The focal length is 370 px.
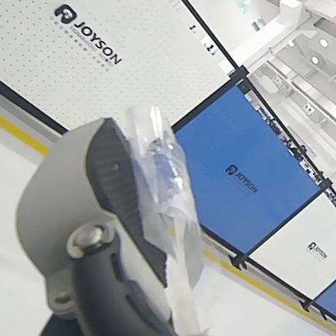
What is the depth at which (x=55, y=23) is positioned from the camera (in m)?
2.111

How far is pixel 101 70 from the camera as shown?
2.279 meters

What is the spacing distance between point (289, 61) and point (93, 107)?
43.447 feet

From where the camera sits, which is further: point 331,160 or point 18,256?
point 331,160

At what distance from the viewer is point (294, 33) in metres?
13.304

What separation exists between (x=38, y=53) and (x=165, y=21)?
0.679m

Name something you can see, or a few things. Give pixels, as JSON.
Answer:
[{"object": "clear plastic packet", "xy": [165, 182]}]

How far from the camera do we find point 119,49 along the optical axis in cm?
221.6

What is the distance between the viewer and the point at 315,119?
41.125 feet

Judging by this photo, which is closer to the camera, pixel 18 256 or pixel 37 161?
pixel 18 256

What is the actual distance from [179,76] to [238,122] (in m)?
0.540

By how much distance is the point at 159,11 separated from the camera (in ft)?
6.932

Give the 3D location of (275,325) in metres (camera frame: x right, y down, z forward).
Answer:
(0.866, 1.334, 3.080)

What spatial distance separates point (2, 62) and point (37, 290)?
3.988 ft

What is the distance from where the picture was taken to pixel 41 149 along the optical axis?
7.682 feet

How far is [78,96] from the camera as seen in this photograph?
235.6 centimetres

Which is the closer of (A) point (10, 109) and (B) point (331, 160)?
(A) point (10, 109)

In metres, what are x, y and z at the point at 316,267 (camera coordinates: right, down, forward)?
(1.493, 1.068, 3.671)
